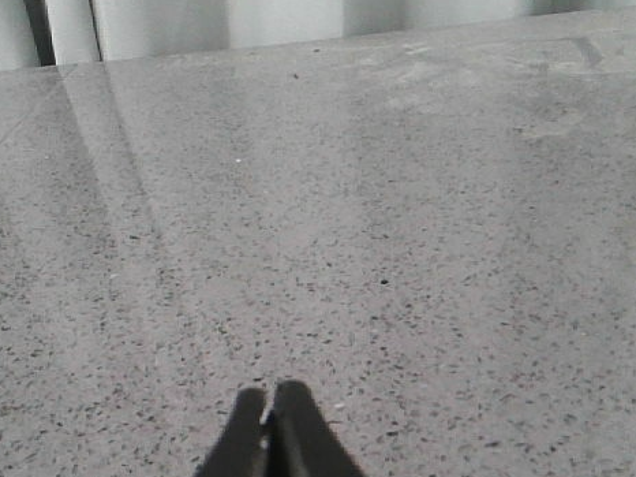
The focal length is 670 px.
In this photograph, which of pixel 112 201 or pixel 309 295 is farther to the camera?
pixel 112 201

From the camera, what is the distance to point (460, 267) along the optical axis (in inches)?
11.07

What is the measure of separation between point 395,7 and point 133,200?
389mm

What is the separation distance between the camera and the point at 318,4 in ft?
2.068

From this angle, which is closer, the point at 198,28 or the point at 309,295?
the point at 309,295

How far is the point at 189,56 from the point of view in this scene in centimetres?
62.0

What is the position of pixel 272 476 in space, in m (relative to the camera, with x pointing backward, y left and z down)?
(-0.090, 0.006, 0.032)

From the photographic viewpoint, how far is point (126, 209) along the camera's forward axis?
35.1cm

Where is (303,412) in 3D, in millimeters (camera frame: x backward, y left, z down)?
(-101, 2, 26)

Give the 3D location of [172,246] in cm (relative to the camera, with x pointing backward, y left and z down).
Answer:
(-31.2, 6.8, 0.4)

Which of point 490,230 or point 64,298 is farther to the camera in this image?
point 490,230

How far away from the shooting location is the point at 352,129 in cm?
42.9

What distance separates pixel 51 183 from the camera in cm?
38.7

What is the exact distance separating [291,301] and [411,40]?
1.341 feet

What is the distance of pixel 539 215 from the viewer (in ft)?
1.032

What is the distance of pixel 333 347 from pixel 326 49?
42.1cm

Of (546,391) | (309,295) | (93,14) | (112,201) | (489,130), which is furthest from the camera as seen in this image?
(93,14)

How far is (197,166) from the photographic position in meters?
0.396

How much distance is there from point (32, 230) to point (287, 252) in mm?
138

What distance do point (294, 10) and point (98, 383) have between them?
0.484m

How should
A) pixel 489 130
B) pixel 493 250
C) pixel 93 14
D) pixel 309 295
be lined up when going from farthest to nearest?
pixel 93 14
pixel 489 130
pixel 493 250
pixel 309 295

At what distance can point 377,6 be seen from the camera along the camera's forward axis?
2.113ft

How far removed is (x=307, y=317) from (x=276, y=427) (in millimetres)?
161
